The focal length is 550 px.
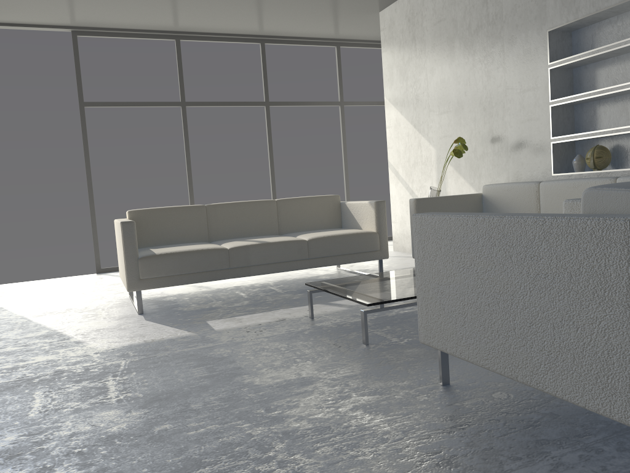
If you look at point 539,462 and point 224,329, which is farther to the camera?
point 224,329

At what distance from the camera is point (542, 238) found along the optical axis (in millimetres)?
1300

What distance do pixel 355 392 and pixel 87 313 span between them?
7.77 feet

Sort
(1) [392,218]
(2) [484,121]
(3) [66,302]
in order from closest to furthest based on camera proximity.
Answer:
(3) [66,302]
(2) [484,121]
(1) [392,218]

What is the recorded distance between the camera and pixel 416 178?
17.5ft

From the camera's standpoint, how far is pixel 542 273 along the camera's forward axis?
1311 millimetres

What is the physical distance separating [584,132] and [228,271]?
8.16 ft

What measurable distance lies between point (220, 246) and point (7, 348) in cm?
136

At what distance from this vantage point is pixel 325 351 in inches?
93.1

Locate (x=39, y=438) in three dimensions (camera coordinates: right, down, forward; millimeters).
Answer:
(-844, 616, 1669)

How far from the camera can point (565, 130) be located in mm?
3814

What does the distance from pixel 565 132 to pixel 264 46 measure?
3685 millimetres

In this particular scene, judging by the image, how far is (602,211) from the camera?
4.08 ft

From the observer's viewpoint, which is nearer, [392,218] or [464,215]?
[464,215]

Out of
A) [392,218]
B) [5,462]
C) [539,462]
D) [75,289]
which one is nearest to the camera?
[539,462]

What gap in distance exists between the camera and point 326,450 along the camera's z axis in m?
1.46

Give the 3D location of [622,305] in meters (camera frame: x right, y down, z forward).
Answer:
(0.63, 0.14, 1.12)

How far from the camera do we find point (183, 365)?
2.30 metres

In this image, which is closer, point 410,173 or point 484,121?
point 484,121

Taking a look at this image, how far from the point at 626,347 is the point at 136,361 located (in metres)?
1.95

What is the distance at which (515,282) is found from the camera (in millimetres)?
1397

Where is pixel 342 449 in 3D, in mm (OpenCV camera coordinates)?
(75, 568, 1458)

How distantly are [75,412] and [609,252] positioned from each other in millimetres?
1693
